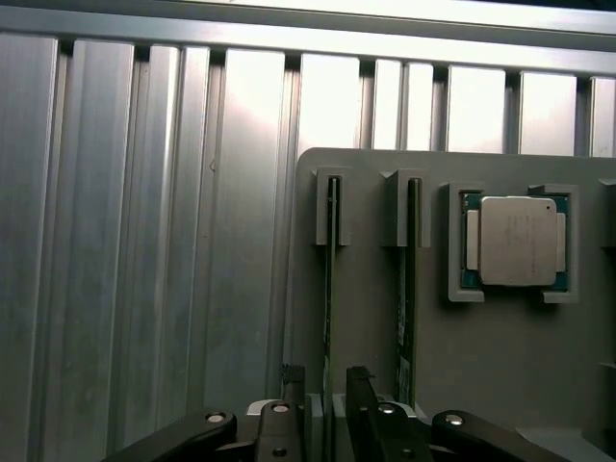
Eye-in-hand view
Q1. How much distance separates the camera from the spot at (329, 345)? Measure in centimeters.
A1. 17.6 cm.

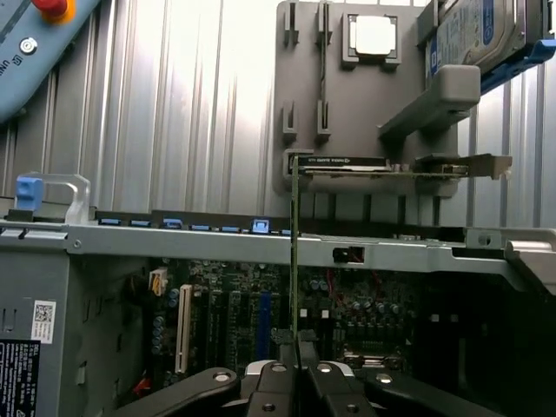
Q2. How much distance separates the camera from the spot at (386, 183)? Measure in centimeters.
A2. 38.2 cm.

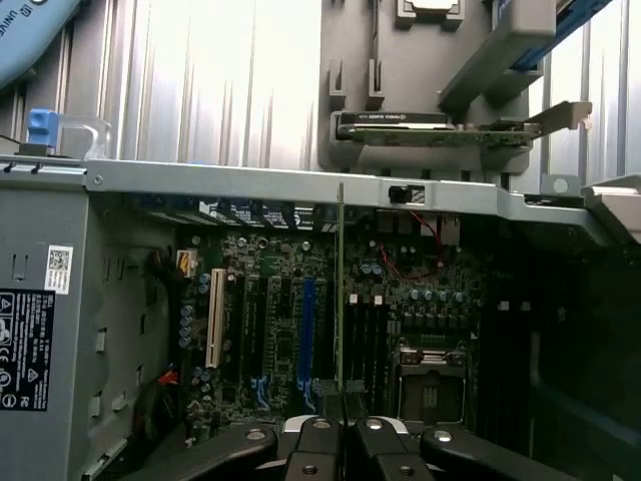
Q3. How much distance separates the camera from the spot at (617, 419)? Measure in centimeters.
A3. 26.2 cm.

